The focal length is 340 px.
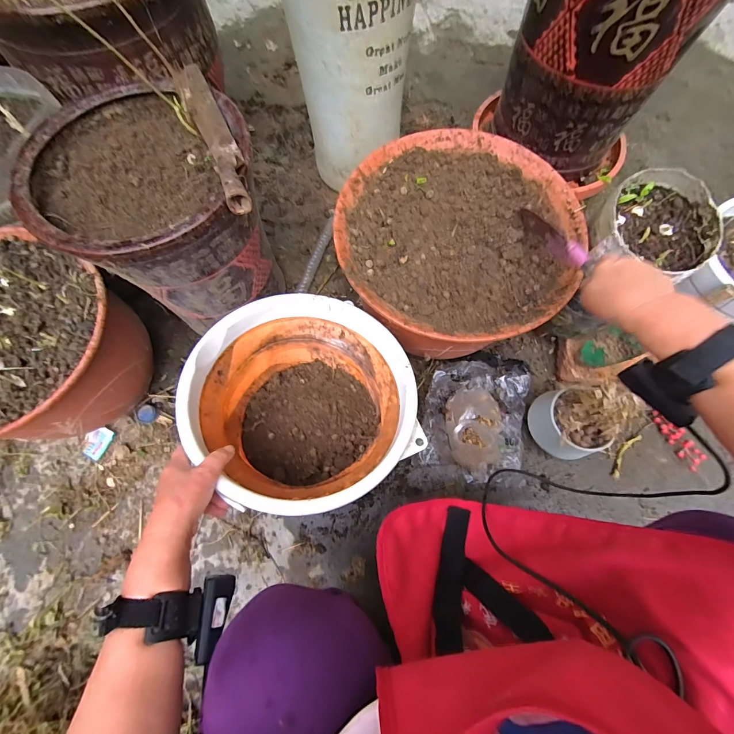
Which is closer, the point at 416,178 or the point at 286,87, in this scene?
the point at 416,178

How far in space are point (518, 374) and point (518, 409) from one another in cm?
7.1

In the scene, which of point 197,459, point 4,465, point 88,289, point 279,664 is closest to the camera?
point 279,664

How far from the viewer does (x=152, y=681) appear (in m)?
0.273

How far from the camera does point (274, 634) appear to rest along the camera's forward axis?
0.925 ft

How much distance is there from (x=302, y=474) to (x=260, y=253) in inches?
15.54

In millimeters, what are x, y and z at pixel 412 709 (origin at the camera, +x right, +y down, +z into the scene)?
(32, 241, 239)

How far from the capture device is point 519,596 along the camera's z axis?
1.343 ft

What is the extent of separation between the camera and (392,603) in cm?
38.7

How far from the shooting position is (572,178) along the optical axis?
0.808m

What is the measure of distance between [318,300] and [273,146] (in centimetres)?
70.6

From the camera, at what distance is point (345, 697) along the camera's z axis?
27.7 cm

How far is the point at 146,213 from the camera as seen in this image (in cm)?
46.4

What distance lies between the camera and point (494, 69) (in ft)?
3.491

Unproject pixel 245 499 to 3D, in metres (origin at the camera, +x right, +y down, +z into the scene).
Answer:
(-0.140, 0.152, 0.390)

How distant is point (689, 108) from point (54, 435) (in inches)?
70.70

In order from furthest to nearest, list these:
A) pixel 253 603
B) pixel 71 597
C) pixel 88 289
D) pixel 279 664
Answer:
1. pixel 71 597
2. pixel 88 289
3. pixel 253 603
4. pixel 279 664

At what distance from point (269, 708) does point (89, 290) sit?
575 millimetres

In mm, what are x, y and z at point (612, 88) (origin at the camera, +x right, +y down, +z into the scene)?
(441, -500, 609)

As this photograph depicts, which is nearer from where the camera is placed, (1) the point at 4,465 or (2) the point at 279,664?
(2) the point at 279,664

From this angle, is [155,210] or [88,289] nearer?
[155,210]

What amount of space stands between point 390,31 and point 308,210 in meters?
0.401

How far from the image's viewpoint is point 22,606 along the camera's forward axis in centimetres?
61.5
